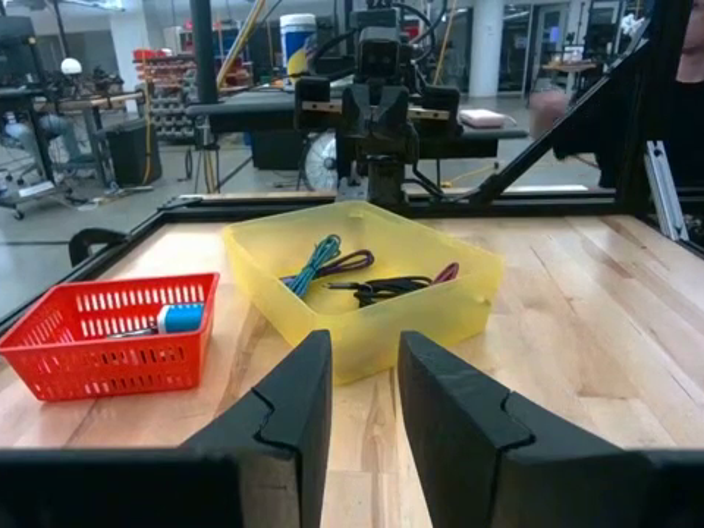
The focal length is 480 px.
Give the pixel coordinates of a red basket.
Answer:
(121,333)

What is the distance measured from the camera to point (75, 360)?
35.2 cm

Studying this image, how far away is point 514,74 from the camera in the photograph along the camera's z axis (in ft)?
13.170

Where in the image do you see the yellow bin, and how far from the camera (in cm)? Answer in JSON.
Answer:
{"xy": [361, 288], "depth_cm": 49.2}

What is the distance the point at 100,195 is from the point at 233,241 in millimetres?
3401

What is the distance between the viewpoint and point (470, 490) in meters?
0.069

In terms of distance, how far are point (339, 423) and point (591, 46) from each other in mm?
4493

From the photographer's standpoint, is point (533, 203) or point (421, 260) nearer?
point (421, 260)

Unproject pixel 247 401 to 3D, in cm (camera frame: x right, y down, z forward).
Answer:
(-1.6, 2.1, 7.1)

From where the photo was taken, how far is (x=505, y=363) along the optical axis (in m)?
0.406

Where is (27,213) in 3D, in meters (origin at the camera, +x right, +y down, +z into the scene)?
(-2.168, -0.339, 3.017)

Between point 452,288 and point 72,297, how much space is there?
360 millimetres

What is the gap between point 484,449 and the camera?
64 millimetres

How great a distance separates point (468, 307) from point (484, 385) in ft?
1.156

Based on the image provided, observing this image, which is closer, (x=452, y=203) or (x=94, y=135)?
(x=452, y=203)

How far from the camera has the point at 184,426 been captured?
1.132 feet

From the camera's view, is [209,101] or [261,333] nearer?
[261,333]

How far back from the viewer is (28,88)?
10.173ft

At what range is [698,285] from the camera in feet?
1.729
